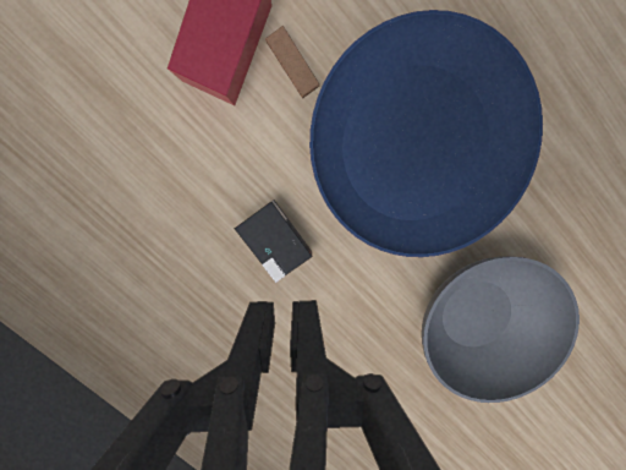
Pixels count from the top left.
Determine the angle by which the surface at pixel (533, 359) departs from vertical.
37 degrees.

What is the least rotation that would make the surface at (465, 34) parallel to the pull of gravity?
46 degrees.

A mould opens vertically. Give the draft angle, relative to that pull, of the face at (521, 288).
55 degrees.

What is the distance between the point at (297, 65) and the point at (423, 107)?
120 millimetres.

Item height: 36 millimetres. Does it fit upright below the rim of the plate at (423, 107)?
Nope.

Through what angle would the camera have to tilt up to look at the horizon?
79 degrees.

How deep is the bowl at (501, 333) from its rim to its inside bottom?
38 millimetres.

